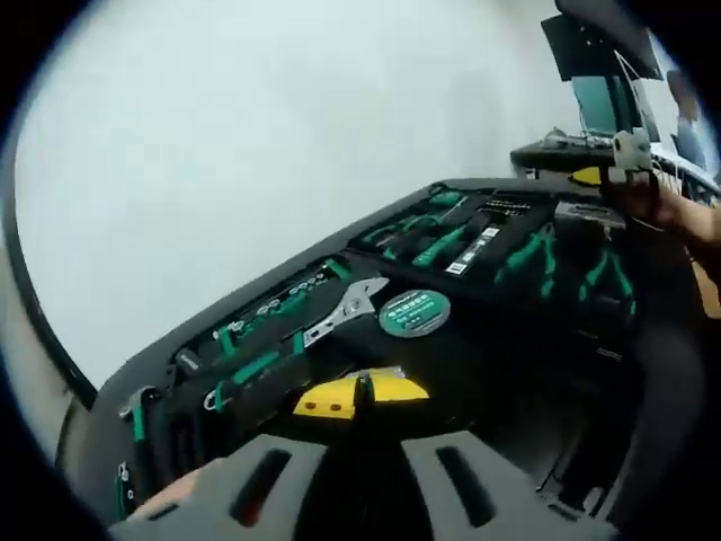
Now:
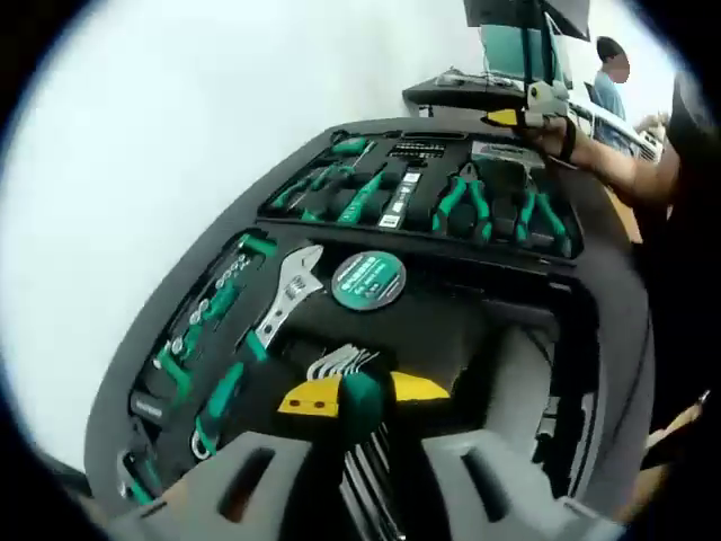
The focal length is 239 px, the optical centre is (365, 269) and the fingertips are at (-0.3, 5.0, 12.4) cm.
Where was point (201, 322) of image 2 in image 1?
[265, 315]
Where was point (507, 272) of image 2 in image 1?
[555, 329]
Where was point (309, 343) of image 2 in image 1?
[341, 352]
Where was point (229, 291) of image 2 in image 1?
[300, 299]
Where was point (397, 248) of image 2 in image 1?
[451, 291]
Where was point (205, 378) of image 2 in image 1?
[246, 354]
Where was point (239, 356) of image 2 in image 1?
[281, 347]
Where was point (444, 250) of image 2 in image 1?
[494, 299]
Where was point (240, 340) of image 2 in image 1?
[288, 336]
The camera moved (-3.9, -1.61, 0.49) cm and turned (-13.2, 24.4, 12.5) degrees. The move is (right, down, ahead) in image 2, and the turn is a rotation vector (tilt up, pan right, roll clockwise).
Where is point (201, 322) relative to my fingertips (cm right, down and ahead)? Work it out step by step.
Same point in image 1: (265, 315)
Lens distortion: too large to triangulate
Estimated depth ≈ 18.0 cm
Right of the camera ≈ -15.3 cm
Down from the camera ≈ 5.0 cm
From the fingertips = (right, down, depth) − fingertips = (-15.3, 5.0, 18.0) − (-0.3, 5.0, 12.4) = (-15.0, 0.0, 5.6) cm
Between the fingers? no
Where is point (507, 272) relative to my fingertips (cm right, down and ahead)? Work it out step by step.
Same point in image 1: (555, 329)
Lens distortion: too large to triangulate
Estimated depth ≈ 15.1 cm
Right of the camera ≈ 10.3 cm
Down from the camera ≈ 0.2 cm
From the fingertips = (right, down, depth) − fingertips = (10.3, 0.2, 15.1) − (-0.3, 5.0, 12.4) = (10.6, -4.8, 2.7) cm
Between the fingers? no
